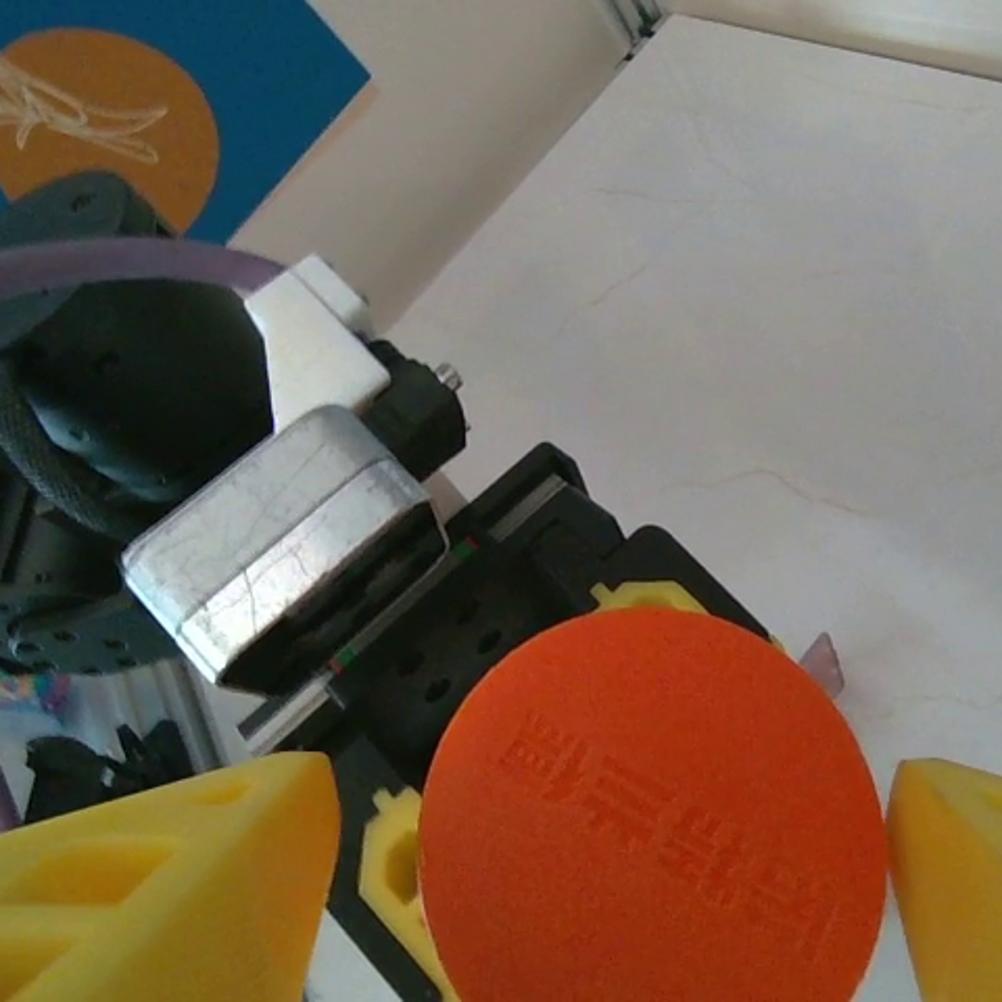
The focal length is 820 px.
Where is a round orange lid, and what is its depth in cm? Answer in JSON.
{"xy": [654, 819], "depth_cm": 8.5}
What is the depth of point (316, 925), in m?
0.090
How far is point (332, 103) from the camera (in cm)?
69.1
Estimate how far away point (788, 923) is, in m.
0.082
